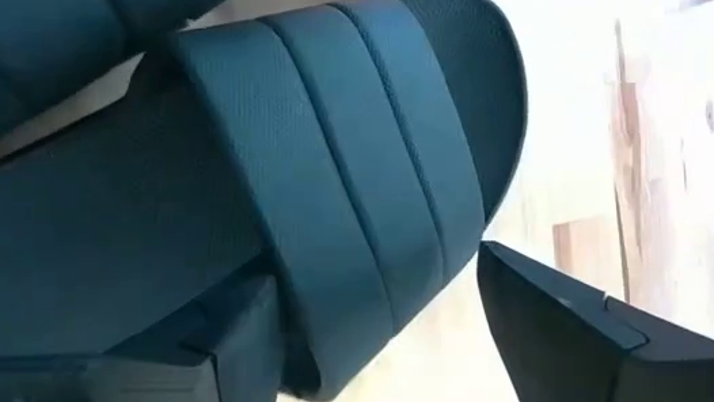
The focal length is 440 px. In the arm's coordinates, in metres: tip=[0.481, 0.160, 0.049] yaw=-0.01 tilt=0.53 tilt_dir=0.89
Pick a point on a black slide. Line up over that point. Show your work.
Black slide: at (331, 186)
Where the gripper would land: (399, 261)
Error right in the image ≈ -0.020 m
Error up in the image ≈ 0.017 m
Image right, in the arm's axes = (cos(yaw), sin(yaw)) = (cos(-0.01), sin(-0.01)) = (1.000, -0.010)
Image up, in the arm's axes = (-sin(yaw), cos(yaw)) = (0.010, 1.000)
Move = error right * image right + error up * image up = -0.020 * (1.000, -0.010) + 0.017 * (0.010, 1.000) = (-0.020, 0.017) m
Target = tip + move = (0.481, 0.160) + (-0.020, 0.017) = (0.461, 0.177) m
Length of the move = sqrt((-0.020)^2 + 0.017^2) = 0.026 m
Lined up already (within 0.02 m)? 0.026 >= 0.02, so no
